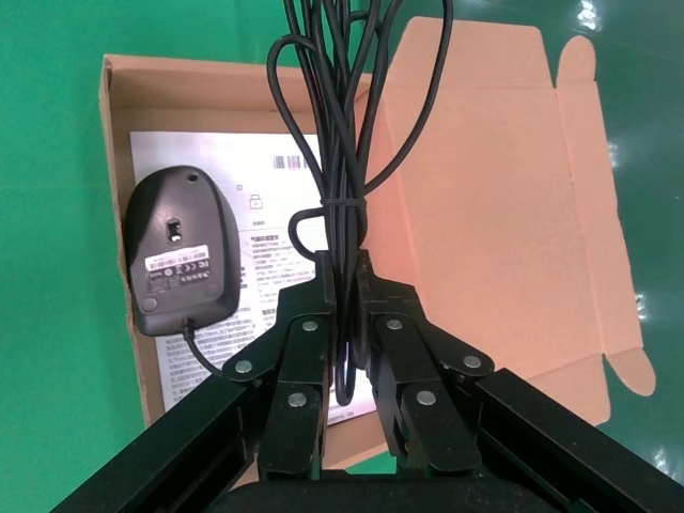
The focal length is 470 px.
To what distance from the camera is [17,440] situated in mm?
233

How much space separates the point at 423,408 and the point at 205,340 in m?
0.230

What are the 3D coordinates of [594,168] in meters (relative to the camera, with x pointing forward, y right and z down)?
(0.404, 0.211, -0.074)

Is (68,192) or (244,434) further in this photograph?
(68,192)

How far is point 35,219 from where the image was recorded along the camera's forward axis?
252 mm

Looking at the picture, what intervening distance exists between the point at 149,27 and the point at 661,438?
568 millimetres

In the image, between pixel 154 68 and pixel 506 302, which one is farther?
pixel 506 302

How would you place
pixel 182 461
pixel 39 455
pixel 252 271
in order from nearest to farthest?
1. pixel 182 461
2. pixel 39 455
3. pixel 252 271

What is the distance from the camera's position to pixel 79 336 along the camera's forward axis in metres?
0.256

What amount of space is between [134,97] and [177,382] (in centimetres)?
17.7

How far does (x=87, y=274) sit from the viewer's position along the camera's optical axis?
0.263 m

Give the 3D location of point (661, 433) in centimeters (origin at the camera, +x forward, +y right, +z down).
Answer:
(46.3, 30.7, 17.1)

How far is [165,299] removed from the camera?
25.5 centimetres

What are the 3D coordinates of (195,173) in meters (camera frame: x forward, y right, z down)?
(0.267, -0.086, -0.048)

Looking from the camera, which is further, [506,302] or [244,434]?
[506,302]

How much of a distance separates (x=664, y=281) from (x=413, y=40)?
384 millimetres

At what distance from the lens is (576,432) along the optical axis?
85 millimetres

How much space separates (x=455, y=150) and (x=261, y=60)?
158mm

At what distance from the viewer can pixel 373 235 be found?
0.343 m

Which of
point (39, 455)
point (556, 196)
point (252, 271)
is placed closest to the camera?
point (39, 455)

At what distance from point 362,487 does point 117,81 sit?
0.270 metres

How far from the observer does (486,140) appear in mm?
352

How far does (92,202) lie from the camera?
0.884 feet
